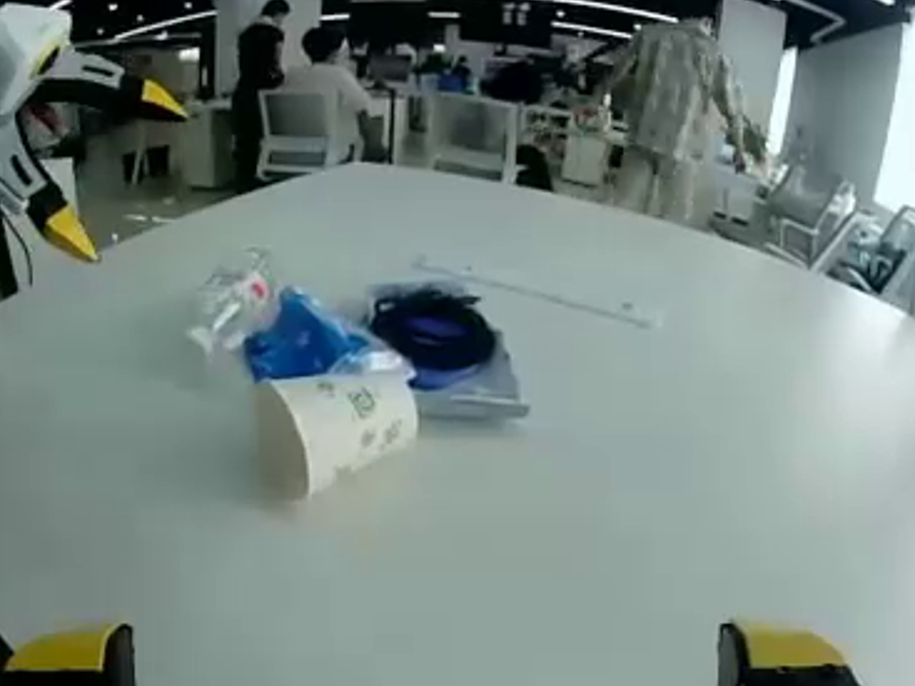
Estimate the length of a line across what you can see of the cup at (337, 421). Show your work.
Real size: about 5.6 cm
Endpoints: (334, 378), (342, 475)
Apparent size = sqrt((342 - 334)^2 + (475 - 378)^2) = 97 px
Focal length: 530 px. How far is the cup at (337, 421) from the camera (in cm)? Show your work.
Depth = focal length * real size / apparent size = 530 * 5.6 / 97 = 30.6 cm
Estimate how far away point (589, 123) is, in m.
2.791
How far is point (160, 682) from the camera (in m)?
0.199
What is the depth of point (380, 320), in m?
0.471
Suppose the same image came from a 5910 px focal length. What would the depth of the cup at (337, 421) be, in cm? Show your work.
Depth = focal length * real size / apparent size = 5910 * 5.6 / 97 = 341.2 cm
